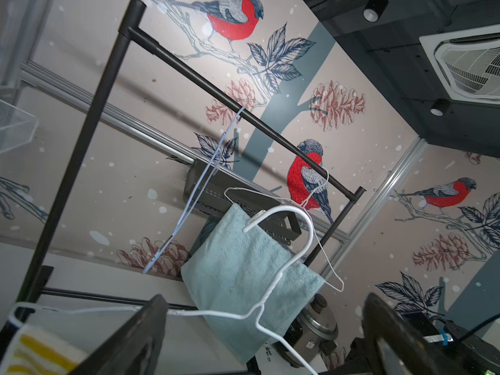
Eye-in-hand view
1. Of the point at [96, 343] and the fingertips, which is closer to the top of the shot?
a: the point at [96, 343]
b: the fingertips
b
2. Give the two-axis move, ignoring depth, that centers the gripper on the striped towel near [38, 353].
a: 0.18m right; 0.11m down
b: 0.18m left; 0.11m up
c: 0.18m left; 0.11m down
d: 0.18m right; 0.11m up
c
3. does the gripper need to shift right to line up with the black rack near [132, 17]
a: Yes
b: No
b
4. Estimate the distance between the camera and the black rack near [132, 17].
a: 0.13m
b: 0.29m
b
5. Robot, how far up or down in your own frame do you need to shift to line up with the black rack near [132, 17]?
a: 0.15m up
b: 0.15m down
a
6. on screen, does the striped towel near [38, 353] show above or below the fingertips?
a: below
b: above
a
